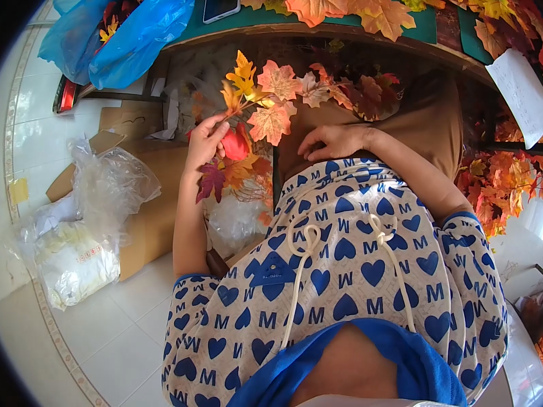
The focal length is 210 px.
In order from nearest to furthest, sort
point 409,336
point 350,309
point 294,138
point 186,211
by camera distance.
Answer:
point 409,336 < point 350,309 < point 186,211 < point 294,138

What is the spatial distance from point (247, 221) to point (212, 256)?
710 millimetres

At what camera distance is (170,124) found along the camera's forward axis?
1.280 metres

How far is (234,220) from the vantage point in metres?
1.092

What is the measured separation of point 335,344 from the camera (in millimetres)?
156

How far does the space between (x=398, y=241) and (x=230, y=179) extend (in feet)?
1.211

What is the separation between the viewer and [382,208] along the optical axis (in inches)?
10.16

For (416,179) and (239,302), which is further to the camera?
(416,179)

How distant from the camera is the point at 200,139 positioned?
37.5 cm

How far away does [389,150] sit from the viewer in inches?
11.29

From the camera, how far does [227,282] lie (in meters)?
0.248

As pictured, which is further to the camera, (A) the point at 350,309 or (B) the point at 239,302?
(B) the point at 239,302

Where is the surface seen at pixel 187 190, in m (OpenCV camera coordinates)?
(-0.163, -0.026, 0.381)

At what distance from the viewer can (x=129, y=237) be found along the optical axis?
0.759 meters

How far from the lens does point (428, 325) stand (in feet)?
0.400

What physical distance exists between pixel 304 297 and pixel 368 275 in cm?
7.1

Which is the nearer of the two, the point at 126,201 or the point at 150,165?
the point at 126,201

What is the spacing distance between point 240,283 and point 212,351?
0.315ft

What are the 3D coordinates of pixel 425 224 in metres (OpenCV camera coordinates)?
(0.186, 0.025, 0.204)

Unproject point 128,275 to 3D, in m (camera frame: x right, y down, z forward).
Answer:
(-0.802, 0.389, 0.914)

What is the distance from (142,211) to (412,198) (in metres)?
0.985

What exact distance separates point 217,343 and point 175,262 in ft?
0.762

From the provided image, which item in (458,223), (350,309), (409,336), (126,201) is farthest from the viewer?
(126,201)
